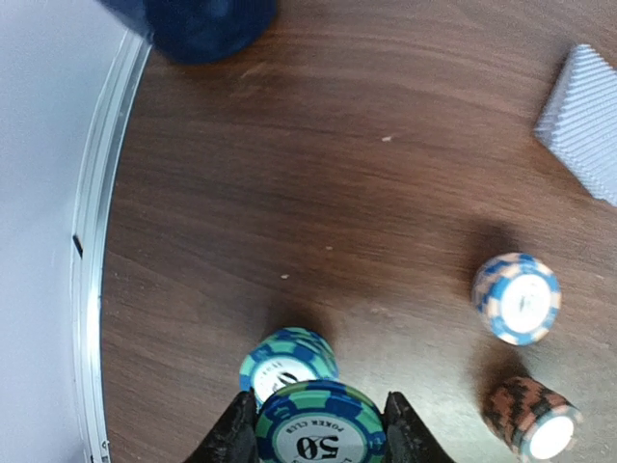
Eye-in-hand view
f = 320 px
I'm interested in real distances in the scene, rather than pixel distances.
Pixel [304, 43] and pixel [226, 149]: distance?
approximately 74 mm
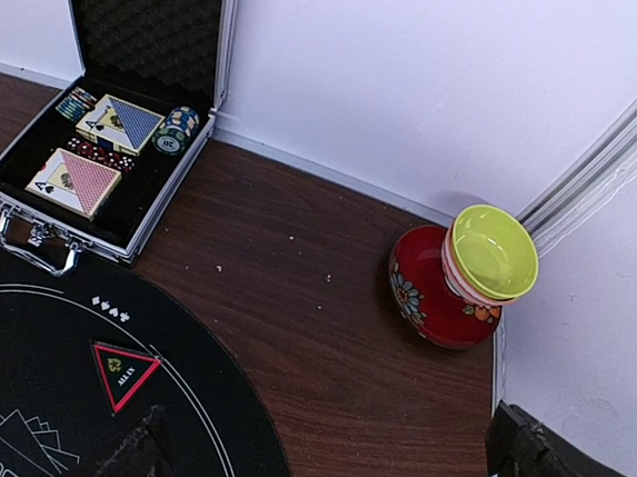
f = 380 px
Pixel [371, 66] and pixel [495, 106]: distance?
approximately 144 mm
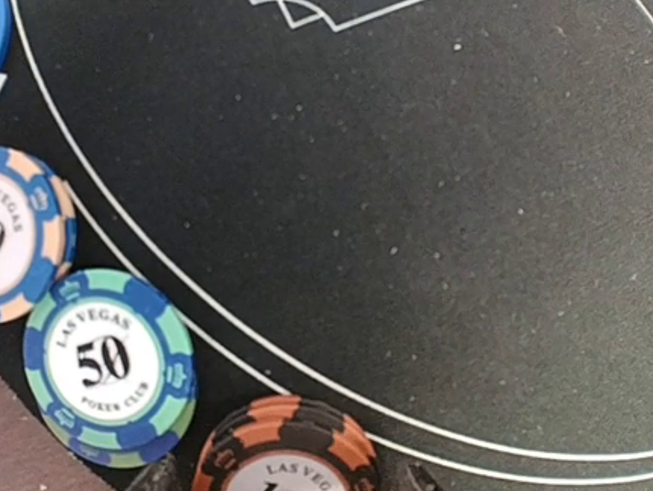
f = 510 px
Pixel [203, 179] and pixel [320, 23]: distance?
approximately 44 mm
